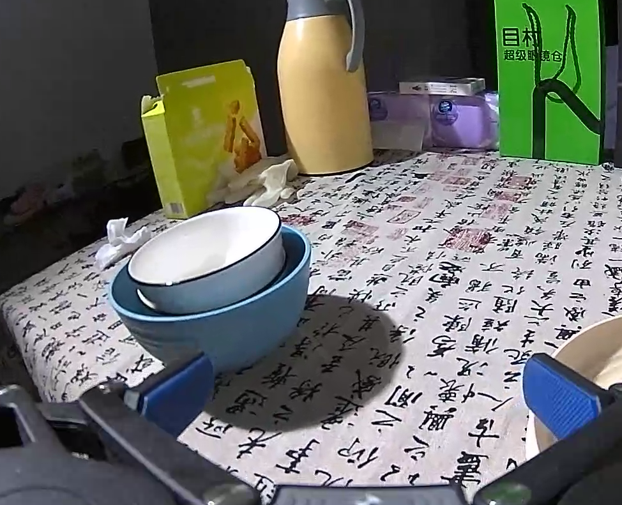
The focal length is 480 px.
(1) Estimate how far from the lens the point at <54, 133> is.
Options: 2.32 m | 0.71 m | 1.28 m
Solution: 2.32 m
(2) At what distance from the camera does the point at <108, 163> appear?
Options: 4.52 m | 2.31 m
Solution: 2.31 m
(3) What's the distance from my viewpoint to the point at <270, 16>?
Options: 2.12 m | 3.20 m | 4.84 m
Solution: 3.20 m
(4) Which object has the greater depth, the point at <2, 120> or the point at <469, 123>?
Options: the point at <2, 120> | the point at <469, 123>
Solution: the point at <2, 120>
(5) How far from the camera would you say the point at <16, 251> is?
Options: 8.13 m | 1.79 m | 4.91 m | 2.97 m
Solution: 1.79 m
